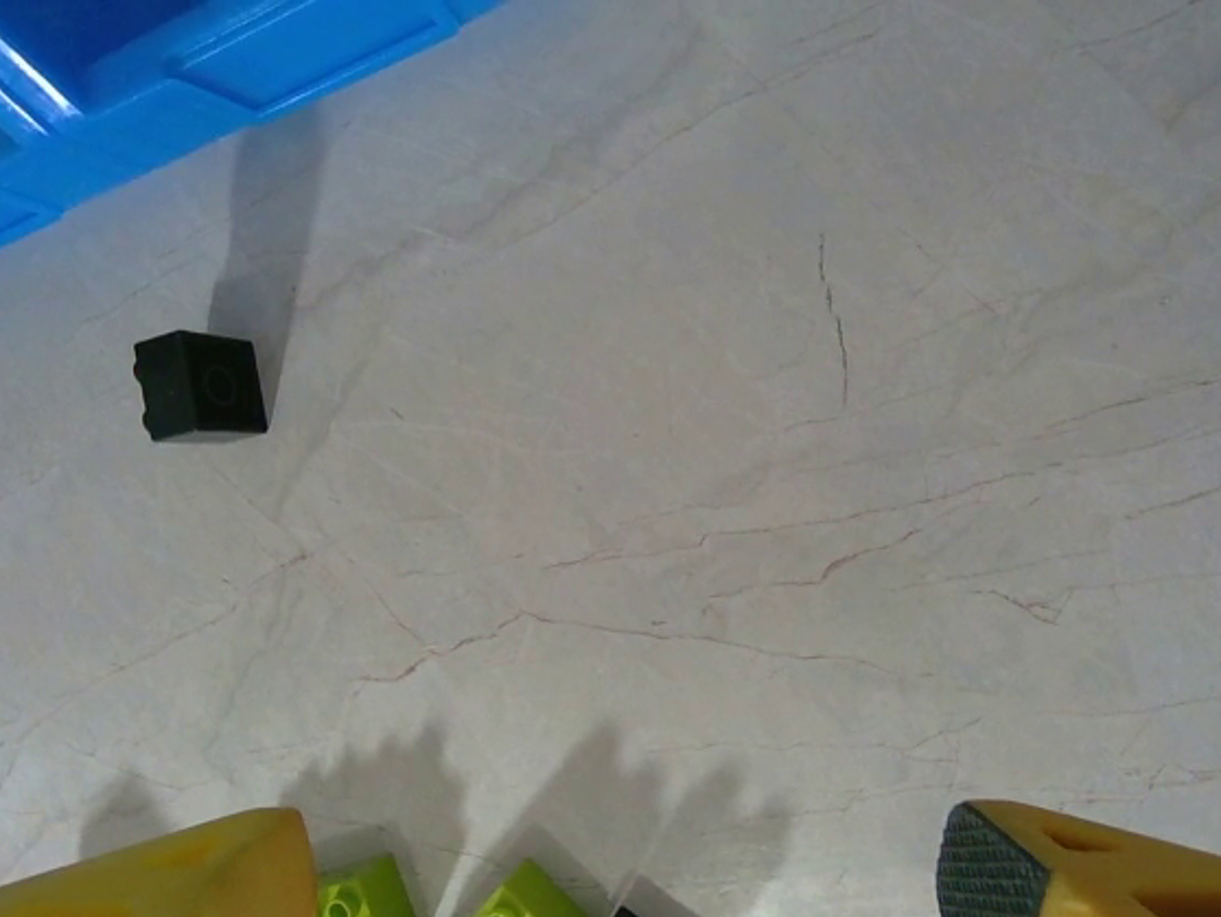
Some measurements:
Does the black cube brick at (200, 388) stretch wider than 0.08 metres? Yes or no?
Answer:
no
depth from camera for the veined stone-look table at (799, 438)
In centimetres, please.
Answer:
23.3 centimetres
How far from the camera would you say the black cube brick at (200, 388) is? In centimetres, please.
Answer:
26.5 centimetres
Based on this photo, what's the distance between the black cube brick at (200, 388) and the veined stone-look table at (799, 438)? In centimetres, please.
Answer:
18.2 centimetres
